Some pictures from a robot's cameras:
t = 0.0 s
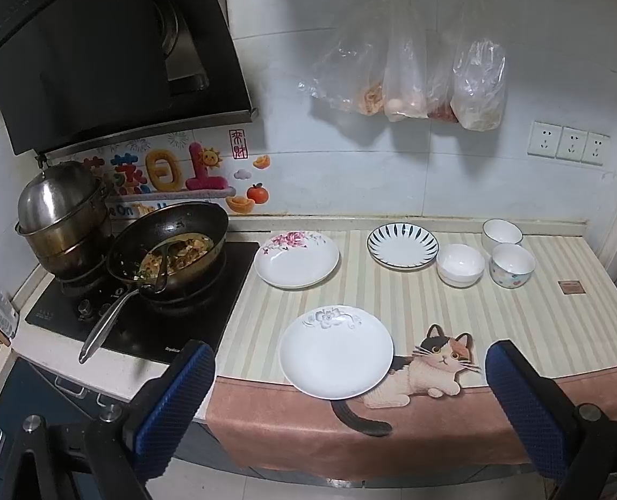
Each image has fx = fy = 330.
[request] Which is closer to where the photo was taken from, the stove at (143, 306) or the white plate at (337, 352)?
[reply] the white plate
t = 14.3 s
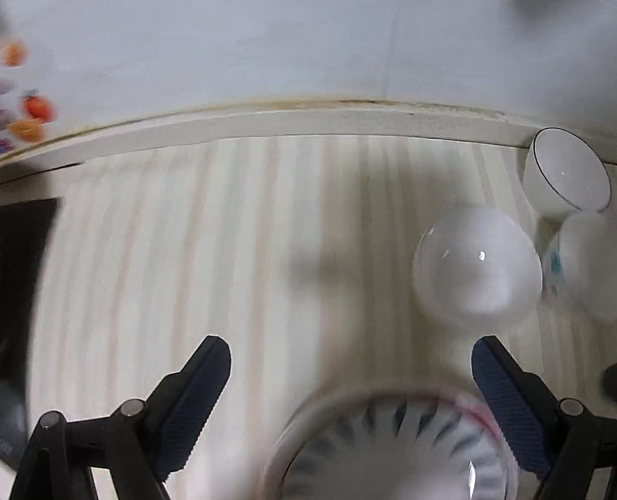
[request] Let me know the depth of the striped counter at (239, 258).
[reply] 14.7 inches
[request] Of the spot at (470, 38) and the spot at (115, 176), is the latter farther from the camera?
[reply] yes
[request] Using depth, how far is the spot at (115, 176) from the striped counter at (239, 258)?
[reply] 9.5 inches
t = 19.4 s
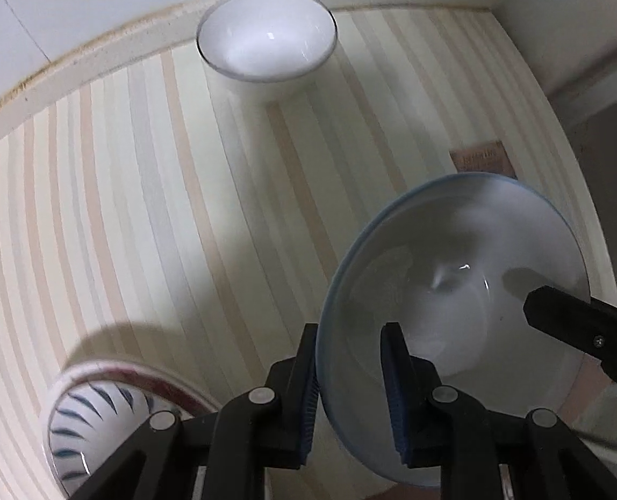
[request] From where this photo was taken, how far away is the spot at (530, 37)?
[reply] 13.8 inches
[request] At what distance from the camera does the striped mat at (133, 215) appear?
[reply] 11.3 inches
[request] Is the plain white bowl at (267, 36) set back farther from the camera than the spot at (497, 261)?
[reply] yes
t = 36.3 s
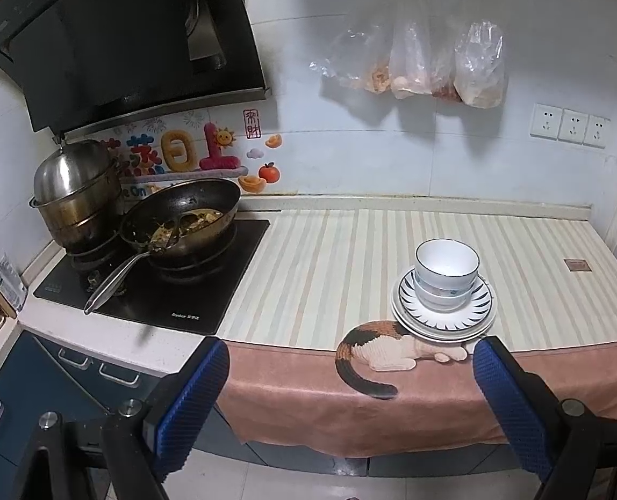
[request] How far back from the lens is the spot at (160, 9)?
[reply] 18.6 inches
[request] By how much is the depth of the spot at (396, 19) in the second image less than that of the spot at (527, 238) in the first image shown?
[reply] 21.9 inches
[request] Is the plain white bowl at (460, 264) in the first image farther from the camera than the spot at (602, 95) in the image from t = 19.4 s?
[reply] yes
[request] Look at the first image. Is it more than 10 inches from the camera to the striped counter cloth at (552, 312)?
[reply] yes
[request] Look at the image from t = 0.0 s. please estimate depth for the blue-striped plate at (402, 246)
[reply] 34.7 inches
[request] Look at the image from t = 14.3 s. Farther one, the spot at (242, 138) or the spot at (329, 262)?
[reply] the spot at (242, 138)
